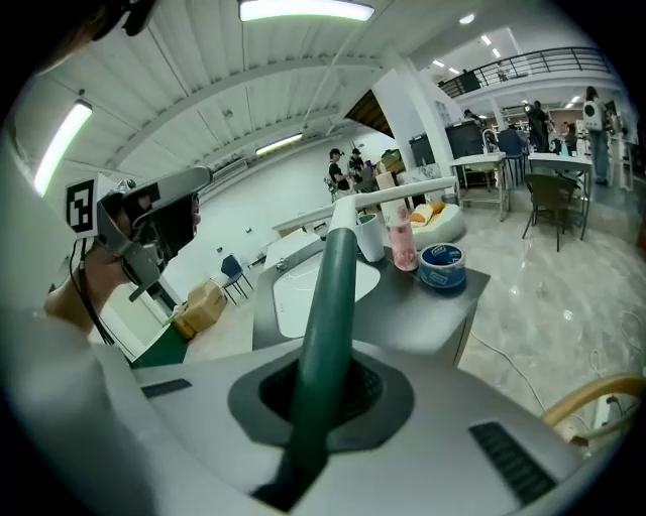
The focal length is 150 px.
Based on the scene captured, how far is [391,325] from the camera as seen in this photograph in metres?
0.274

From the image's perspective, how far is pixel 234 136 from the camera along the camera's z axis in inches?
92.63

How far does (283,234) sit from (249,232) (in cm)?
111.7

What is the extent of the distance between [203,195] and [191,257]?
205.9 cm

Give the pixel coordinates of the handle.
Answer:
(327,323)

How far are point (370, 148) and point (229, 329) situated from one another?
690.8 centimetres

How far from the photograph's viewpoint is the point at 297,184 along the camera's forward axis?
459.6 centimetres

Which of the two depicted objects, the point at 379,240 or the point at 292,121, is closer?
the point at 379,240

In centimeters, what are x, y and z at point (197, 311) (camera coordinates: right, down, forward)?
(-236.0, 95.4, 226.2)

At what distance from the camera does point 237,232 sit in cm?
438.0

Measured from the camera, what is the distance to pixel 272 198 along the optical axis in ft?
14.659

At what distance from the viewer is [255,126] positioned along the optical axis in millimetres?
2408

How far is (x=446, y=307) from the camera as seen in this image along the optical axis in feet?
0.793

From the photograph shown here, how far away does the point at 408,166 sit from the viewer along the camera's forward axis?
8.845 feet

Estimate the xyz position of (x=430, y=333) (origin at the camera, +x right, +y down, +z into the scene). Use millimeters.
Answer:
(182, 126, 220)

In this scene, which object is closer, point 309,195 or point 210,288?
point 210,288

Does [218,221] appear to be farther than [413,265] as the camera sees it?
Yes

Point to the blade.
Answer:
(389, 195)

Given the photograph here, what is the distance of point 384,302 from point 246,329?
86.05 inches
